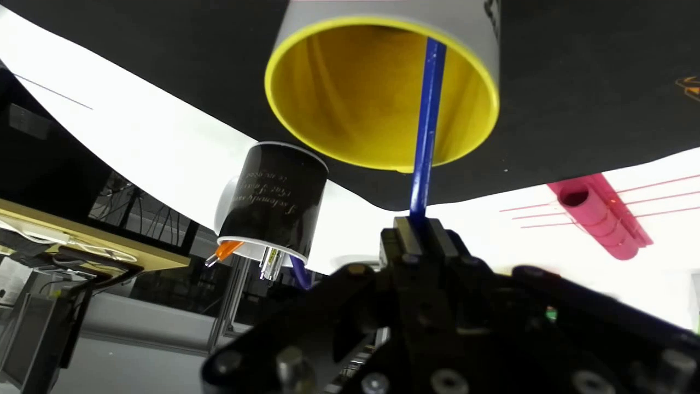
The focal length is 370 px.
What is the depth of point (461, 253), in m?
0.14
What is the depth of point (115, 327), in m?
3.56
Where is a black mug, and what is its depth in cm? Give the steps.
Pixel: (273, 214)
Opposite edges: (235, 189), (319, 209)
Apparent size = √((319 - 235)² + (209 - 189)²) = 86 px
Physical size ≈ 8.2 cm
Distance = focal length · physical size / apparent size = 370 · 8.2 / 86 = 35.3 cm
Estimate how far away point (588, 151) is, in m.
0.29
